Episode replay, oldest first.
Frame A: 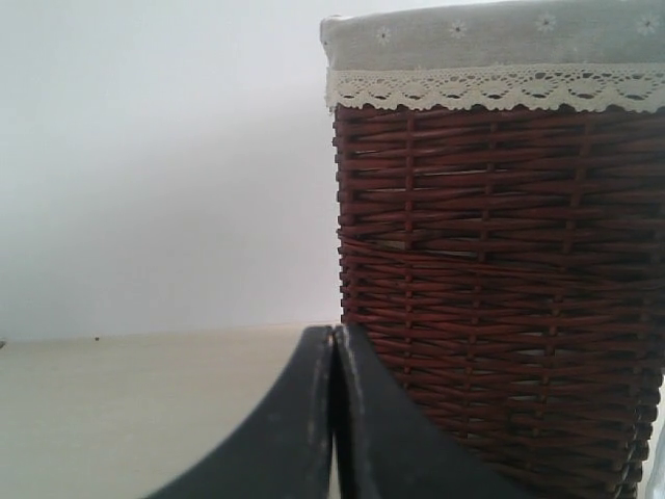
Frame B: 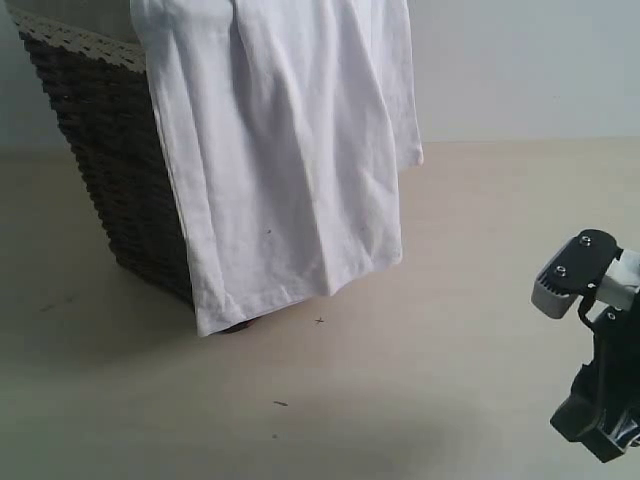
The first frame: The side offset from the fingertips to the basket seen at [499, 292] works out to 8 centimetres to the right.
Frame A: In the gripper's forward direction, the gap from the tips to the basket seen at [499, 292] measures 11 centimetres.
